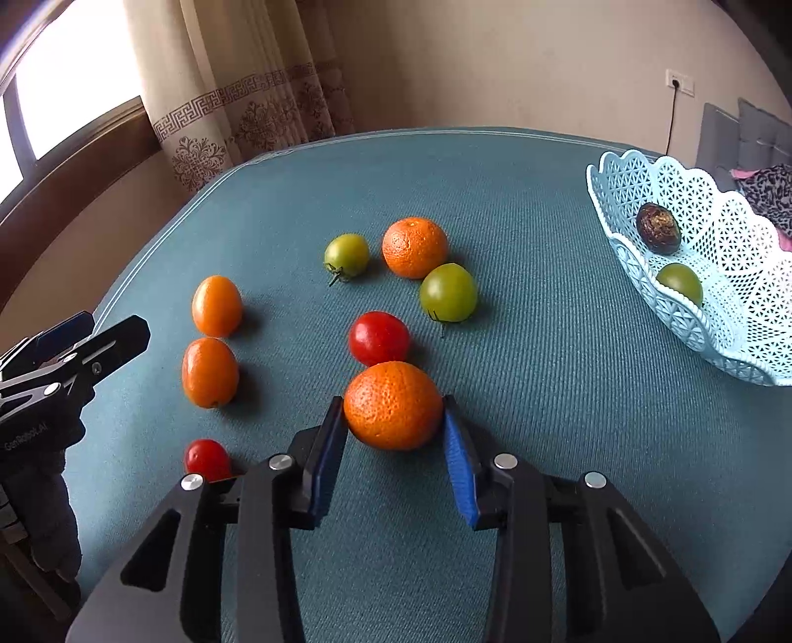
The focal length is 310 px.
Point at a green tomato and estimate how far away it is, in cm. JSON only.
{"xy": [449, 293], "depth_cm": 14.7}
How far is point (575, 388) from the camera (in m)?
0.126
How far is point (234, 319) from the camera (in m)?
0.180
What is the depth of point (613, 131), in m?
0.867
